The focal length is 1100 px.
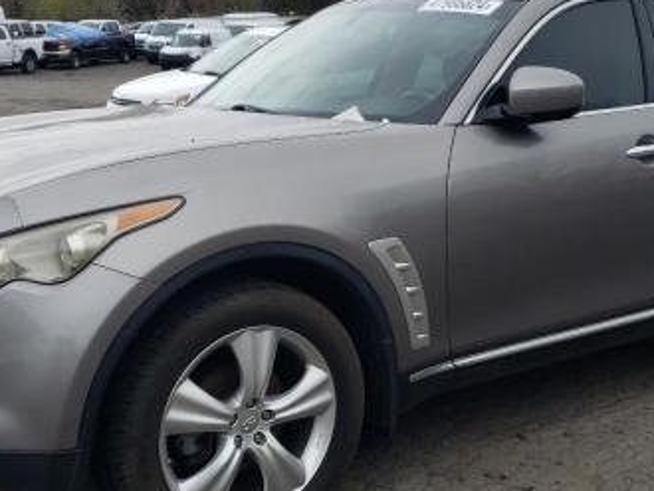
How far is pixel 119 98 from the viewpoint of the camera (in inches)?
441

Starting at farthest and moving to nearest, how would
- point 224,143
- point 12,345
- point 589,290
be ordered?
point 589,290
point 224,143
point 12,345

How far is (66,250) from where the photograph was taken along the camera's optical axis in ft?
9.43

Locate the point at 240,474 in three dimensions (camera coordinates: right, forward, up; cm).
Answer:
(-25, 323, -68)

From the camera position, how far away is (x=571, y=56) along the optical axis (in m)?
4.08

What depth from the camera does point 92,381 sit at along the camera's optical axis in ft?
9.26

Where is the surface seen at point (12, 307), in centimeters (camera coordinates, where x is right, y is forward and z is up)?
(-79, 280, -16)

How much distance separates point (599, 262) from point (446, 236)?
77cm

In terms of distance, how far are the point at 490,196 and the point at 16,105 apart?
76.6ft

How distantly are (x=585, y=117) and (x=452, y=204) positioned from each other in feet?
2.57

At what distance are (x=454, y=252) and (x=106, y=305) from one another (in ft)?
4.00

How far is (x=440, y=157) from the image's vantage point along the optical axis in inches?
140

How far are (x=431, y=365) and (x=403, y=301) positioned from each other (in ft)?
0.90

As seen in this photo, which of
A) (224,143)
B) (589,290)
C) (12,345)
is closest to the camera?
(12,345)

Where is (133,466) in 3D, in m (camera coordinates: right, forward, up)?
(-0.51, 2.91, -0.58)

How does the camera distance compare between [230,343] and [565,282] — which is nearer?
[230,343]

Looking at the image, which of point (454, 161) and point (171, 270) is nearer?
point (171, 270)

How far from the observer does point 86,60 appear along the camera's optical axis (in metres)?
45.5

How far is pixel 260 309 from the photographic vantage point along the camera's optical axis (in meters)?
3.08

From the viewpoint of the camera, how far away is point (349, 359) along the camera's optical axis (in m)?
3.29

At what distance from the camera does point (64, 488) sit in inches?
113

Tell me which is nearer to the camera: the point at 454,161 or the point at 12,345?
the point at 12,345

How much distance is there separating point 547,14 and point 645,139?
592 millimetres
